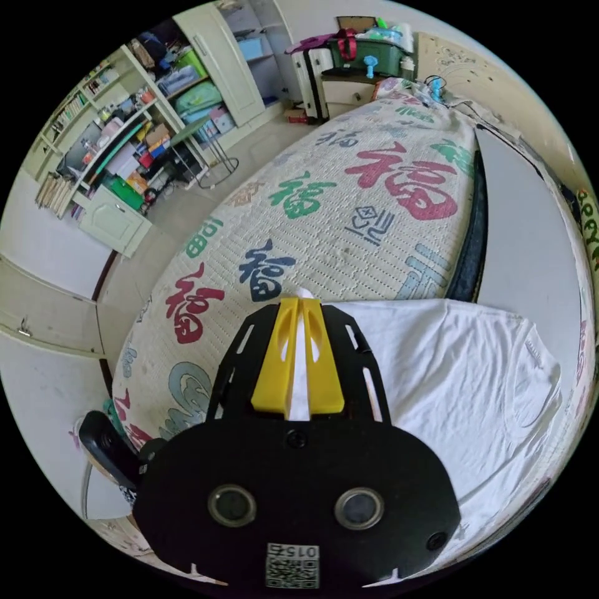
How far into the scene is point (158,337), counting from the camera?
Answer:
360 millimetres
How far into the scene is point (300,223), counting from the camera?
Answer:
350 millimetres
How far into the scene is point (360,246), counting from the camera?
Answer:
300 millimetres
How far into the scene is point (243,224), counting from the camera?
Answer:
391 millimetres
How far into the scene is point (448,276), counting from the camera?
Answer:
238 millimetres
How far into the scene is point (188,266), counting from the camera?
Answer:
397 millimetres
